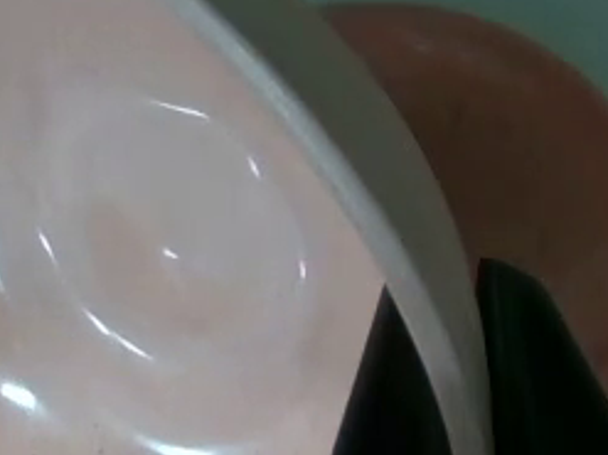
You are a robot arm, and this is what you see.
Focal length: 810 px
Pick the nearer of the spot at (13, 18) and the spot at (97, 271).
the spot at (13, 18)

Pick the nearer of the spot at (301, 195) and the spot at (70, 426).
the spot at (301, 195)

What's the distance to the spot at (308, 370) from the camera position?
14.7 cm

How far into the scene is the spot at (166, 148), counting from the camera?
14.6 cm

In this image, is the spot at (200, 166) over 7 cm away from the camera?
yes

